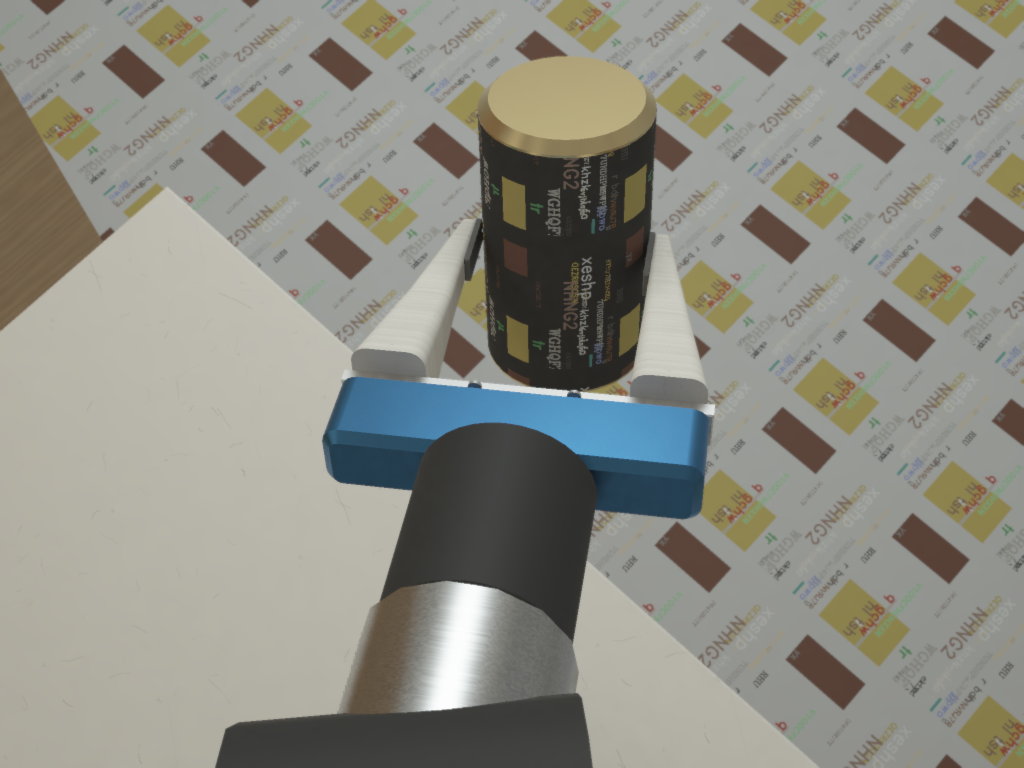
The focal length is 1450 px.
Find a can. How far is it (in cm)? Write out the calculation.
Position in the image: (565, 219)
Endpoints: (482, 219), (650, 227)
Span in pixels = sqrt((650 - 482)^2 + (227 - 219)^2) = 168 px
Actual span: about 6.4 cm
Depth = focal length * actual span / span in pixels = 1450 * 6.4 / 168 = 55.2 cm
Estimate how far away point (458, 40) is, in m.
1.79
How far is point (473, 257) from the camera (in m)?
0.56
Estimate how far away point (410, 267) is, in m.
1.67
